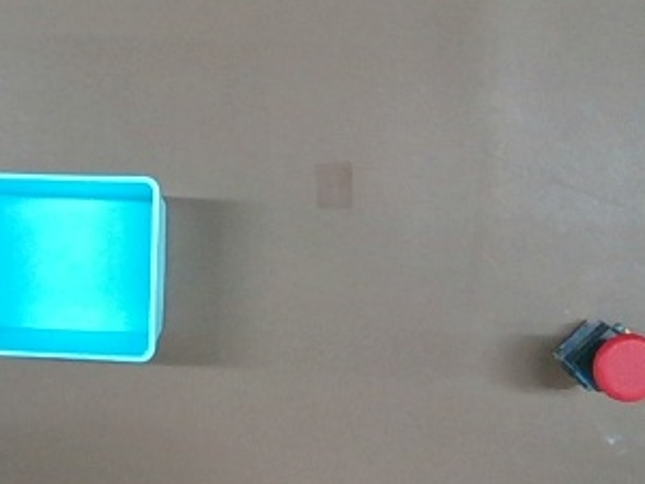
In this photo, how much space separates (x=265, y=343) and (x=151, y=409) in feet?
0.291

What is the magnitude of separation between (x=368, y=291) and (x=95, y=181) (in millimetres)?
189

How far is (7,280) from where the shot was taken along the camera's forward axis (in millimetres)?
541

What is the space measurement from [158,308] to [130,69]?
163 millimetres

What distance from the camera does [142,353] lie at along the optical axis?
0.478 meters

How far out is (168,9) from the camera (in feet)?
1.789

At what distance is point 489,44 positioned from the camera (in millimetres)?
553

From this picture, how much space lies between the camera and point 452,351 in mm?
552

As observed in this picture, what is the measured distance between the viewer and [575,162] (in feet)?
1.821

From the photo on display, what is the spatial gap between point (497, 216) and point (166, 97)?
228 millimetres

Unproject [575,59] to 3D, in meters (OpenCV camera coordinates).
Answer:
(0.159, -0.115, 0.555)

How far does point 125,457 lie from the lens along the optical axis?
54.3 centimetres

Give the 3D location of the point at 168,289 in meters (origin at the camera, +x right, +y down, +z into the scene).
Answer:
(-0.102, 0.031, 0.546)

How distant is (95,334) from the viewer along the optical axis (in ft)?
1.742

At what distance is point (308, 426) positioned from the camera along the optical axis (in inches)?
21.59

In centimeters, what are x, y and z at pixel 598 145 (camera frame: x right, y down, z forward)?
(17.4, -6.1, 55.6)

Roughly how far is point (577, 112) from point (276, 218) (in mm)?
203

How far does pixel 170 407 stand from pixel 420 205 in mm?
211
